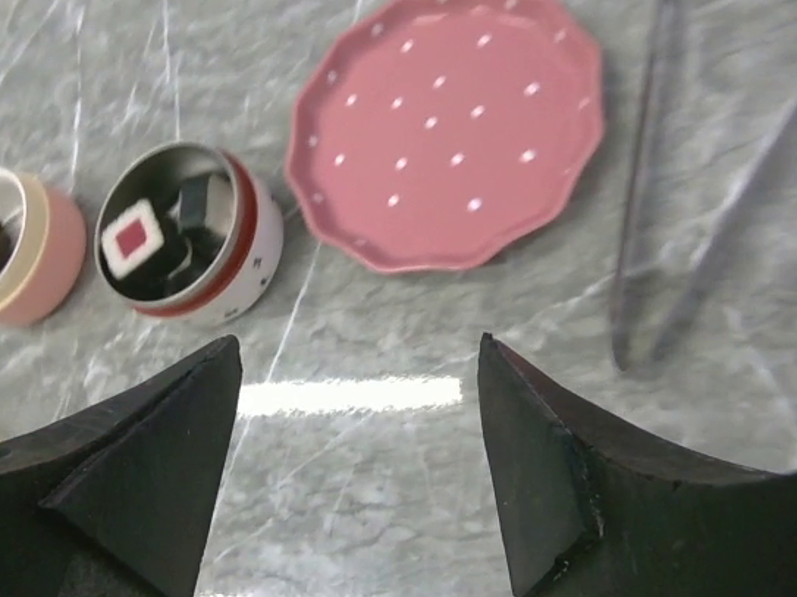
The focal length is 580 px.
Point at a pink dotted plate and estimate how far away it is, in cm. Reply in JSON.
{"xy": [448, 131], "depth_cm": 35.5}
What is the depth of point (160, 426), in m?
0.096
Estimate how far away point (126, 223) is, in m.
0.368
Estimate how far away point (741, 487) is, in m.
0.043
